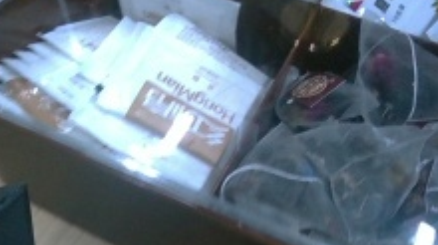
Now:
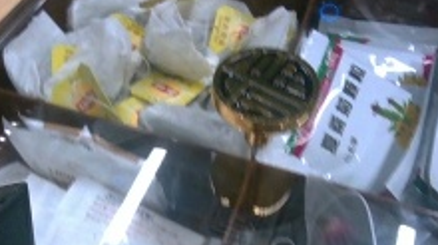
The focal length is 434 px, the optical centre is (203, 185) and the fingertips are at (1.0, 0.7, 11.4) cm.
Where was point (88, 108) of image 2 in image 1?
out of view
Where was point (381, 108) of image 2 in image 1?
out of view
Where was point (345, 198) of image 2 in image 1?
[393, 36]
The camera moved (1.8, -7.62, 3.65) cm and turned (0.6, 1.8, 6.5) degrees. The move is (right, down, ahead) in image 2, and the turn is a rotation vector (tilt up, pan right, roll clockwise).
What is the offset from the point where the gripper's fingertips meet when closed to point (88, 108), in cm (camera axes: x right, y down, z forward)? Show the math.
In image 1: out of view, so can't triangulate
Estimated depth ≈ 17.9 cm
Right of the camera = (x − centre x) × depth ÷ focal length = (88 − 203) × 17.9 ÷ 434 = -4.7 cm
Down from the camera = (y − centre y) × depth ÷ focal length = (108 − 185) × 17.9 ÷ 434 = -3.2 cm
Offset = (right, down, depth) − fingertips = (-4.7, -3.2, 17.9) − (1.0, 0.7, 11.4) = (-5.7, -3.9, 6.5) cm
Would closing now pinch that exact spot? no
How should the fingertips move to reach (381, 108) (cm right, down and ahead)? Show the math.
In image 1: out of view, so can't triangulate
Estimated depth ≈ 18.3 cm
Right of the camera = (x − centre x) × depth ÷ focal length = (381 − 203) × 18.3 ÷ 434 = 7.5 cm
Down from the camera = (y − centre y) × depth ÷ focal length = (108 − 185) × 18.3 ÷ 434 = -3.2 cm
Offset = (right, down, depth) − fingertips = (7.5, -3.2, 18.3) − (1.0, 0.7, 11.4) = (6.5, -3.9, 6.9) cm
Would closing now pinch that exact spot? no
